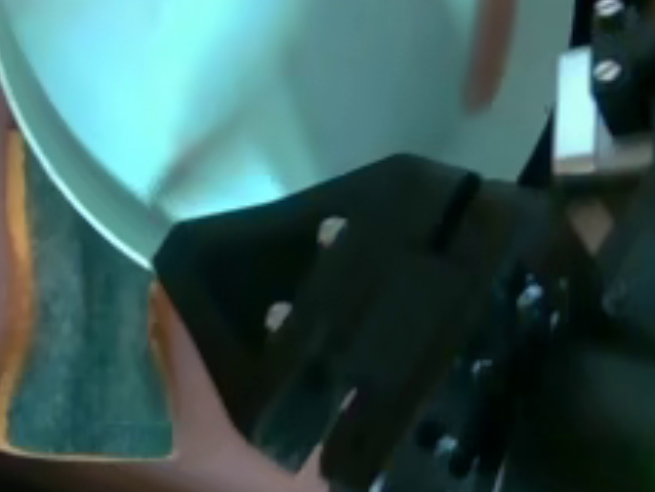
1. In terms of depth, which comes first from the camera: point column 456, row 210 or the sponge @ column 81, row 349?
Point column 456, row 210.
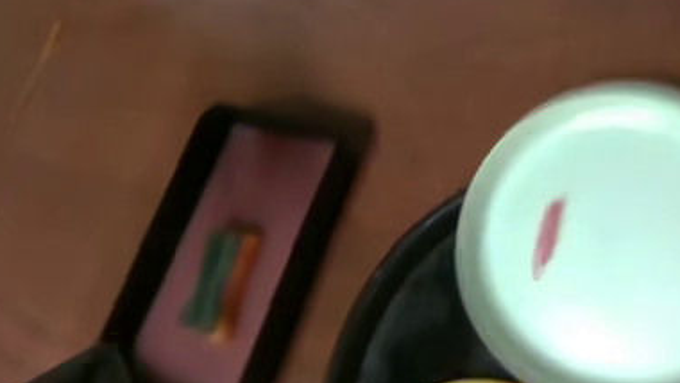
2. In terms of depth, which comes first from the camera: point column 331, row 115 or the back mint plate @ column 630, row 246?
The back mint plate @ column 630, row 246.
